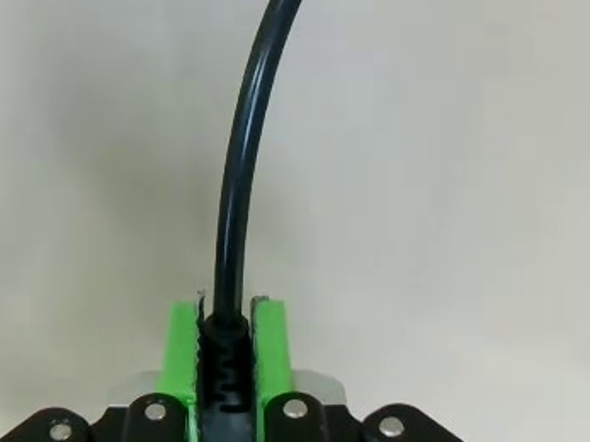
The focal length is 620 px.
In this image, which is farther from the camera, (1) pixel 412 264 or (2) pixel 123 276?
(1) pixel 412 264

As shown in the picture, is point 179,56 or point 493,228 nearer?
point 179,56

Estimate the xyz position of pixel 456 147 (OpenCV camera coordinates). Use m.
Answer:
(0.064, -0.028, 0.236)

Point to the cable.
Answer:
(254, 92)

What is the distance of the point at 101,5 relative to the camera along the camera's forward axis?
19.1cm

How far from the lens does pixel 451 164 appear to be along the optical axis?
0.778ft

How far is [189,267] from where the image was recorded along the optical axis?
8.66 inches

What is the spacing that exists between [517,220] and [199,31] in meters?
0.15

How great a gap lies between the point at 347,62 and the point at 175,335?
0.13 meters

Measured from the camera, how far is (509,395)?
274mm

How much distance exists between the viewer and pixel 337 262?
234 millimetres

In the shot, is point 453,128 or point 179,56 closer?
point 179,56

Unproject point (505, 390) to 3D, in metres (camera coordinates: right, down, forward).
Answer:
(0.100, 0.080, 0.272)

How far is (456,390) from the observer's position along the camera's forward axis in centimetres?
26.4

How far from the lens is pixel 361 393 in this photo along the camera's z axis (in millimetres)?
251

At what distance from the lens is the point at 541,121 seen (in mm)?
244

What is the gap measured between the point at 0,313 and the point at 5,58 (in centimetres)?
9.3

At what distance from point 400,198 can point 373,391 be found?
83mm
